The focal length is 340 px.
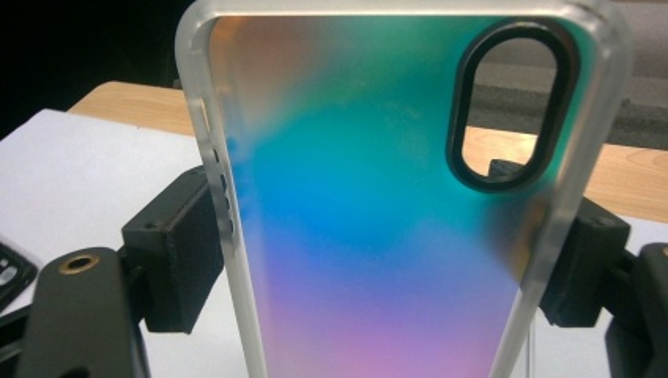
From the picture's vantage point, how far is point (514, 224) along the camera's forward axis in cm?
7.7

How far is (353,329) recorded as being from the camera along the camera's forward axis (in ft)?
0.33

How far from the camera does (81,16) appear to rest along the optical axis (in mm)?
1137

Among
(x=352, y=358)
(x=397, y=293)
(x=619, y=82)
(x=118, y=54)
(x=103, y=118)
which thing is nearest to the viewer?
(x=619, y=82)

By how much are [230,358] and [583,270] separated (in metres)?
0.24

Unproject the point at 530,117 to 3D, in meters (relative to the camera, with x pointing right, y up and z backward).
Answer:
(0.721, 0.262, -1.249)

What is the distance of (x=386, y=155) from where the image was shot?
0.07 m

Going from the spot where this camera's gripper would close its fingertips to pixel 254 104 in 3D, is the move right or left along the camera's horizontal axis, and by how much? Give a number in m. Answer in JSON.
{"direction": "left", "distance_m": 0.025}

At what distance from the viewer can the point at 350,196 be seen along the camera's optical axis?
0.258ft

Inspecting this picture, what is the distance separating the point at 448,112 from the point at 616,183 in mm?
337

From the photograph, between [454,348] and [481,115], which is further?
[481,115]

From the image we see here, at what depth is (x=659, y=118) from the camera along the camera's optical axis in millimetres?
1157

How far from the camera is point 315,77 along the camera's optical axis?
67mm

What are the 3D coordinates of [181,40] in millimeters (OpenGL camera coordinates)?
(-29, 29, -66)

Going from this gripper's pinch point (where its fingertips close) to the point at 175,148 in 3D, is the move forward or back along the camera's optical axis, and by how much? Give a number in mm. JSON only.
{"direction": "forward", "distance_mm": 296}

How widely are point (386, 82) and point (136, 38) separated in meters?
1.56

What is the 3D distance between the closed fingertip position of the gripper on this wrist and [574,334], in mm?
197

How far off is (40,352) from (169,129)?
0.46 m

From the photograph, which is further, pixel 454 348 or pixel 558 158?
pixel 454 348

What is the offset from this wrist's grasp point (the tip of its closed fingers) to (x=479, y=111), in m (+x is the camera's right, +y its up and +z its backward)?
(0.554, 0.305, -1.201)

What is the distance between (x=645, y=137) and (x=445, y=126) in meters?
1.46

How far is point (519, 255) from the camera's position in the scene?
0.264 feet

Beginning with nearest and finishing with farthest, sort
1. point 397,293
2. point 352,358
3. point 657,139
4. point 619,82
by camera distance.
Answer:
1. point 619,82
2. point 397,293
3. point 352,358
4. point 657,139

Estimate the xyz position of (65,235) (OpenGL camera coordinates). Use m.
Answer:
(-0.275, -0.048, -0.349)

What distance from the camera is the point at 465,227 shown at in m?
0.08

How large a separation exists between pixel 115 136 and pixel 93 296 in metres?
0.46

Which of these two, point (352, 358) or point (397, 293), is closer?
point (397, 293)
